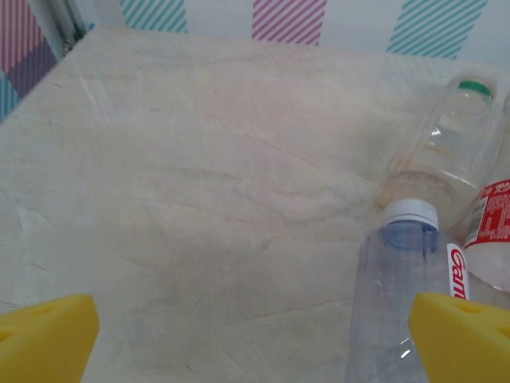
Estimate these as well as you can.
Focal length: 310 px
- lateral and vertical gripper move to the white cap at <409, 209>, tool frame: 97 mm to the right; 20 mm down
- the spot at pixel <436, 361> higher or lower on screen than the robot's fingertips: lower
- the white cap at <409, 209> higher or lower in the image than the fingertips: higher
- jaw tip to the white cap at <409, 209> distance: 139 mm
